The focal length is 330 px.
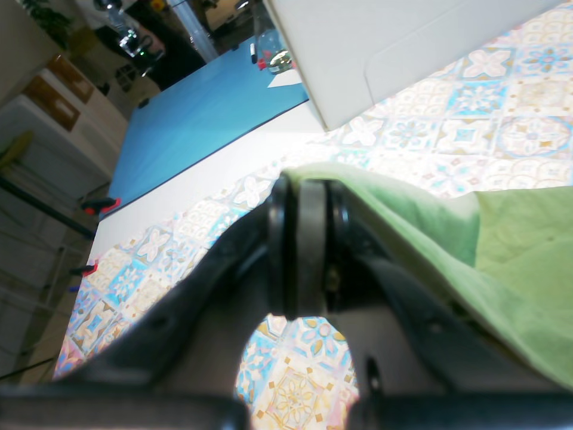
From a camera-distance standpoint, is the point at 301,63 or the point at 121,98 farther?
the point at 121,98

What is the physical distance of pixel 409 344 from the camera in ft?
0.189

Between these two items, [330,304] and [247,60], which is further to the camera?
[247,60]

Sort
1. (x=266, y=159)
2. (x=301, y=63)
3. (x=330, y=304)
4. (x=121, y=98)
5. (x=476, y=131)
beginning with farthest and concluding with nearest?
(x=121, y=98) > (x=266, y=159) > (x=301, y=63) > (x=476, y=131) > (x=330, y=304)

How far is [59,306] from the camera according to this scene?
2.376 m

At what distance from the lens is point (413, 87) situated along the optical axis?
618 mm

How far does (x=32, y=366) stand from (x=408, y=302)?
2.761 meters

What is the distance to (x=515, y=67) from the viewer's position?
0.517m

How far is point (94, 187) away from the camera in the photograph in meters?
3.088

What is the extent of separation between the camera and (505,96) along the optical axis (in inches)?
19.39

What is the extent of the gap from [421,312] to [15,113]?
3.423 m

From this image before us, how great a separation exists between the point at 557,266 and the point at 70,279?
2958mm

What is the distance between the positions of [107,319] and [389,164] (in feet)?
1.979

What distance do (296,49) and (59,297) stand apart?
2679 millimetres

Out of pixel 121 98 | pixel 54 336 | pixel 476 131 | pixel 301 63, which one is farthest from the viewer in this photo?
pixel 121 98

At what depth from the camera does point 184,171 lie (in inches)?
34.63

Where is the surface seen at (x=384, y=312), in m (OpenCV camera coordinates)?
(0.021, 0.021, 0.068)

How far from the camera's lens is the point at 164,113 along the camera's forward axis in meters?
1.253

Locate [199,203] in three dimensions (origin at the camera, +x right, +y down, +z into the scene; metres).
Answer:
(-0.195, -0.026, 0.746)

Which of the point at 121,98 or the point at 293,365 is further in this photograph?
the point at 121,98

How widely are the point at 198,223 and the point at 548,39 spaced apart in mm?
720

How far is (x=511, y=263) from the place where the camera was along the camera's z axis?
1.039 feet

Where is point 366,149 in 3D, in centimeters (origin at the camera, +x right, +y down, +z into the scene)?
(14.6, -11.9, 58.1)
